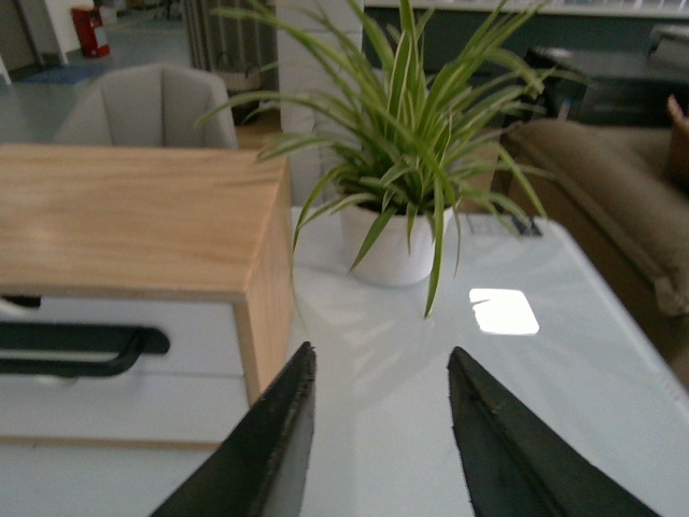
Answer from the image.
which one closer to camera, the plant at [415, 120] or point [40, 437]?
That would be point [40, 437].
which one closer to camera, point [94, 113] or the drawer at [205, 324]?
That would be the drawer at [205, 324].
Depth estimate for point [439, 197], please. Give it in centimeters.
It's roughly 53.2 cm from the lens.
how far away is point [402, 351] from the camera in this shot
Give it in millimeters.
That's 546 mm.
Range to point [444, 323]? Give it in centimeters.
About 59.0 cm.
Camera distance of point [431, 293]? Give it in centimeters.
The depth is 55.4 cm.
